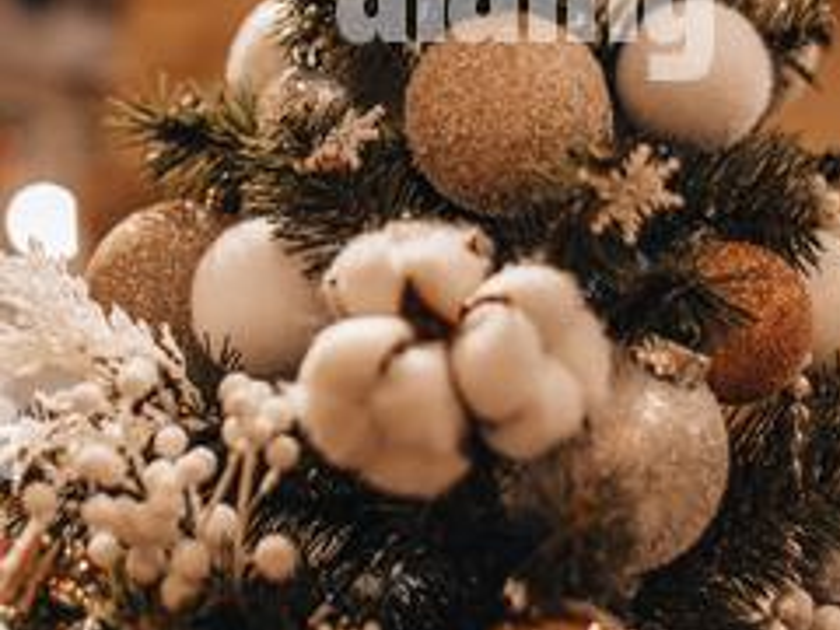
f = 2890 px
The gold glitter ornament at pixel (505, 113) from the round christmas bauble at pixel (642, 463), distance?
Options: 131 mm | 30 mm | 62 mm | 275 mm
131 mm
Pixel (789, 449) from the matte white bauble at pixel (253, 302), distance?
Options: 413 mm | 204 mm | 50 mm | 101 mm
204 mm
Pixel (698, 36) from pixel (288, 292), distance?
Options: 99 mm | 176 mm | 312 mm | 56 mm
176 mm
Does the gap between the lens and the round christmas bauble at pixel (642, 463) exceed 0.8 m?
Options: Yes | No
Yes
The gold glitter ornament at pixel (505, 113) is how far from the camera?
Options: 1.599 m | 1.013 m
1.013 m
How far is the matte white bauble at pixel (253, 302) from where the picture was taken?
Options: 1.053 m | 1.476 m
1.053 m
